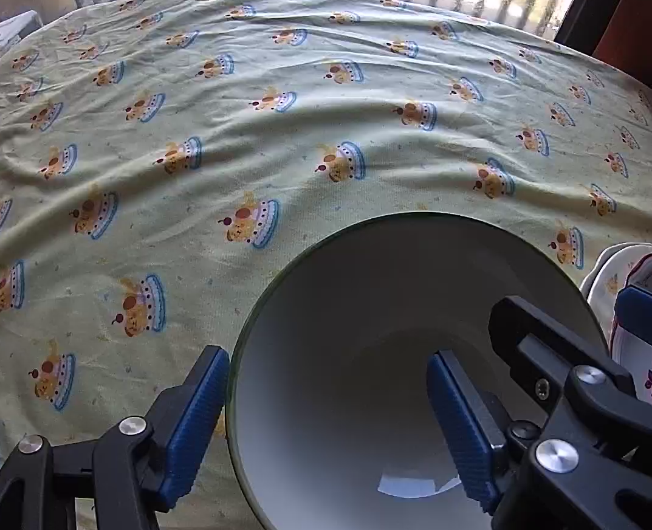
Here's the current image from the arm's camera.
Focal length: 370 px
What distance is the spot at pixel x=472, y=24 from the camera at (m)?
0.374 m.
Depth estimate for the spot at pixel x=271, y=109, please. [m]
About 0.273 m.
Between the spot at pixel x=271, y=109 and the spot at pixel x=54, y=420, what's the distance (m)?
Straight line: 0.270 m.
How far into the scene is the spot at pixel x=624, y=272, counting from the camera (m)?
Roughly 0.192 m.
